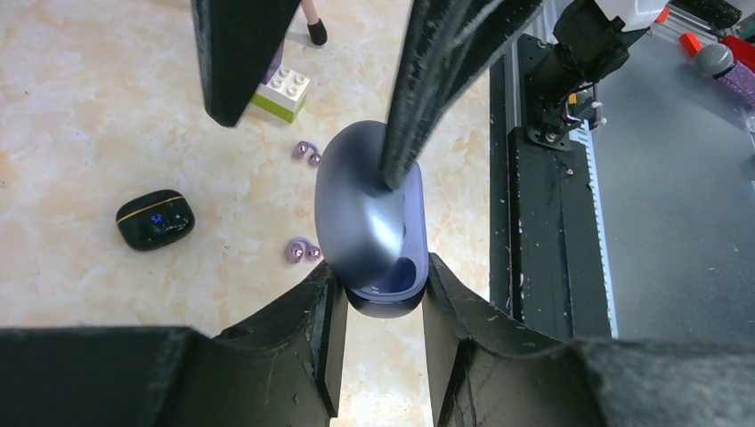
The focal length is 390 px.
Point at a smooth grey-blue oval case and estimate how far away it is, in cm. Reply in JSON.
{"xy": [368, 217], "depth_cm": 11.0}
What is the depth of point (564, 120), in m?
0.527
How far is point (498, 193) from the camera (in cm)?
47.2
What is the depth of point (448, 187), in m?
0.439
